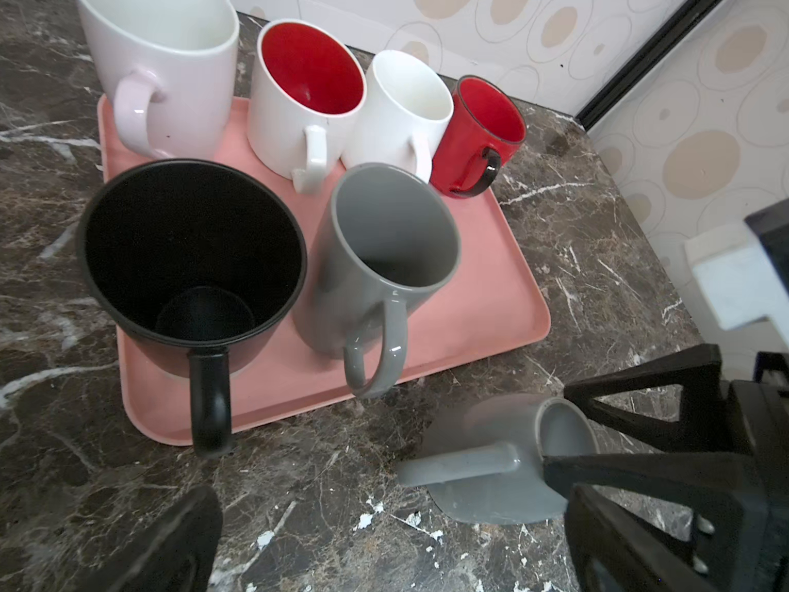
Pushing the grey mug at [387, 243] to the pink tray at [486, 314] moves it, in depth from the camera, farther
Relative to the black mug at [191, 246], the gripper is on the right.
toward the pink tray at [486, 314], the camera-relative depth direction for the handle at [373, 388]: farther
The direction the white-based mug at [160, 121] must move sideways to be horizontally centred in the image is right.
The horizontal direction the white-based mug at [160, 121] must move in the image to reach the handle is right.
Best lateral move for the gripper to clear the pink tray at [486, 314]: left.
Pushing the black mug at [191, 246] to the pink tray at [486, 314] moves it, in depth from the camera, farther
